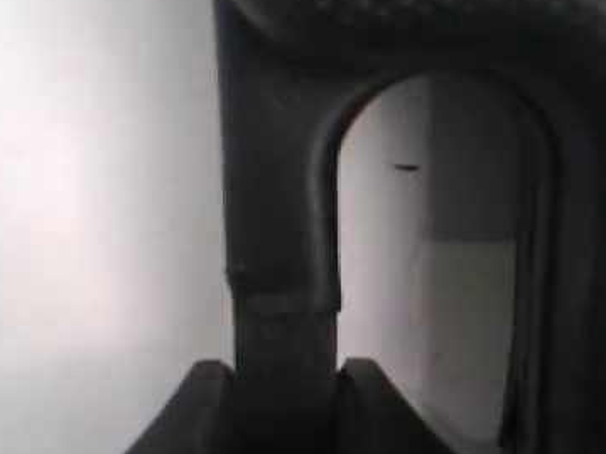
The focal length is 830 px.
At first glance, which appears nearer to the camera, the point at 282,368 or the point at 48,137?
the point at 282,368

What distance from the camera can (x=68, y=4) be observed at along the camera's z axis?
127 millimetres

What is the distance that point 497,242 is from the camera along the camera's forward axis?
135 mm

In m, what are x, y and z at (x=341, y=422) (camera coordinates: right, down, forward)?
(0.005, 0.025, 0.105)

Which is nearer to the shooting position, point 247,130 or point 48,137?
point 247,130

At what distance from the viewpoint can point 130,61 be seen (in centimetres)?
12.9

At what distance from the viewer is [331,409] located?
10.6 cm

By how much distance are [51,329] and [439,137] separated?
0.072m

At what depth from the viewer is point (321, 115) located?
0.090 meters

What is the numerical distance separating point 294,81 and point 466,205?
0.054 metres

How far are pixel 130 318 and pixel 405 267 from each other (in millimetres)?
47

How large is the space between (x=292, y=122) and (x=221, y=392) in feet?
0.119

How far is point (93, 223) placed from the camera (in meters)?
0.135

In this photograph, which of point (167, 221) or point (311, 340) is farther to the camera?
point (167, 221)

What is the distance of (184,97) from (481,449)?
0.253ft

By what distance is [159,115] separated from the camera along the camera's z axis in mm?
131

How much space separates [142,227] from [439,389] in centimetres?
5.6

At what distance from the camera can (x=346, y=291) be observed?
0.137 meters

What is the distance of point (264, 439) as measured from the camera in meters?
0.107

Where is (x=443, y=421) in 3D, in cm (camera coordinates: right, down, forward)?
(2.4, 3.3, 14.2)

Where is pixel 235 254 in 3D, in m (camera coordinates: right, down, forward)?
(-0.008, 0.003, 0.096)
